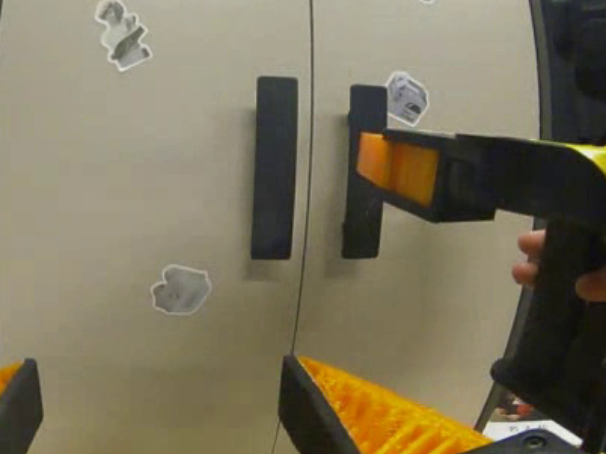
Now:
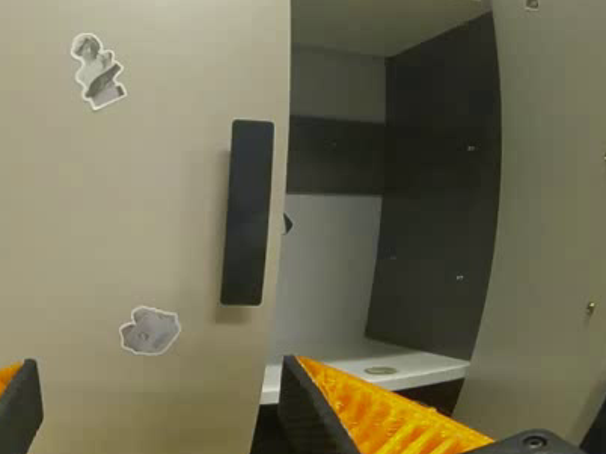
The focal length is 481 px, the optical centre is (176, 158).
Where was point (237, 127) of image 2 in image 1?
[261, 83]
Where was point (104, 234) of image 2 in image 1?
[134, 193]
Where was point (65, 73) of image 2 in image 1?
[90, 37]
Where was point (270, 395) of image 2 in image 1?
hidden
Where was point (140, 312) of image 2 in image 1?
[171, 271]
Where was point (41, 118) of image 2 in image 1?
[69, 82]
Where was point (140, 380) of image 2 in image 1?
[172, 339]
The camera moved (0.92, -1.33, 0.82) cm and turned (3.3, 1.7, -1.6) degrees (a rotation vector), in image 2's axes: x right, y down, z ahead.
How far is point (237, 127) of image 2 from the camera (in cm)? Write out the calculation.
Same point in image 1: (261, 83)
Lens distortion: too large to triangulate
Depth by eye ≈ 31.2 cm
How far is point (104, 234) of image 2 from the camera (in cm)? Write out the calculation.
Same point in image 1: (134, 193)
Lens distortion: too large to triangulate
Depth by eye ≈ 33.2 cm
